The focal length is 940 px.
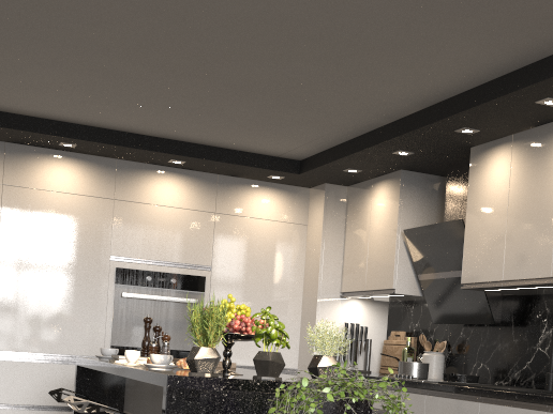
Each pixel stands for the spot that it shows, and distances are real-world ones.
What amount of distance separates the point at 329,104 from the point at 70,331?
8.52ft

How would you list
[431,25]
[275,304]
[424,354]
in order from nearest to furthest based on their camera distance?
[431,25] < [424,354] < [275,304]

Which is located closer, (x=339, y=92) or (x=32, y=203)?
(x=339, y=92)

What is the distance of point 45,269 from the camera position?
6.63 metres

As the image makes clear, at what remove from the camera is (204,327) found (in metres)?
3.91

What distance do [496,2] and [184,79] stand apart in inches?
76.8

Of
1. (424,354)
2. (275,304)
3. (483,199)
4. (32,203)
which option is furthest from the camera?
(275,304)

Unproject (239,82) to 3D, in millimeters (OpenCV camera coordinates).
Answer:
(-183, -629, 5075)

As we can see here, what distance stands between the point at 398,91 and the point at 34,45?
1.78m

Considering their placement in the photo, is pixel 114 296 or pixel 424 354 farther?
pixel 114 296

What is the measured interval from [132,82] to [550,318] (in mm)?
2651

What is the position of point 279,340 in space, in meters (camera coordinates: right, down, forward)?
(0.01, 0.56, 3.94)

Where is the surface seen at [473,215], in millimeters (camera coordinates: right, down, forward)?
(1138, 45, 5433)

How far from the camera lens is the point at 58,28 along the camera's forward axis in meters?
4.49

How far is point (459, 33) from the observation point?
159 inches

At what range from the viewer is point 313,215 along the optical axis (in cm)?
726

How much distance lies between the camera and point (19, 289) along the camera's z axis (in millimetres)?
6554

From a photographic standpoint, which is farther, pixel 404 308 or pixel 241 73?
pixel 404 308

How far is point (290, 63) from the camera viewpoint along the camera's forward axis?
4666mm

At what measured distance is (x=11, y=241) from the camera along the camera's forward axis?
658cm

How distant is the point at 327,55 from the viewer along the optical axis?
4484mm

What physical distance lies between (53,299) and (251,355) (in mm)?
1491

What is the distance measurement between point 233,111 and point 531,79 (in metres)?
1.97
